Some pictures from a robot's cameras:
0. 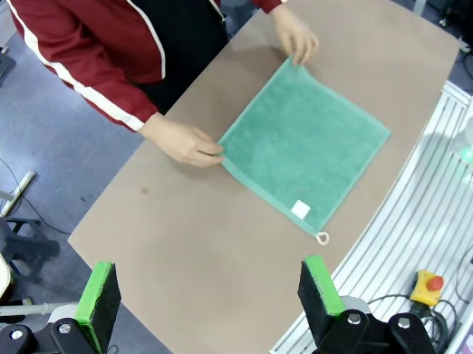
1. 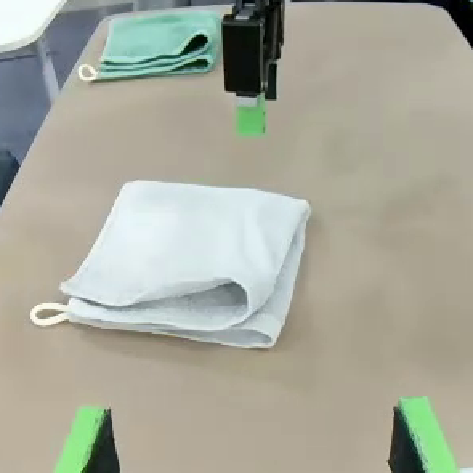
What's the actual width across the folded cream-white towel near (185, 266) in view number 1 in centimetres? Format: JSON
{"estimate_cm": 19.3}
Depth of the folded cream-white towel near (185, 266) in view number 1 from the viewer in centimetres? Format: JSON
{"estimate_cm": 51.1}
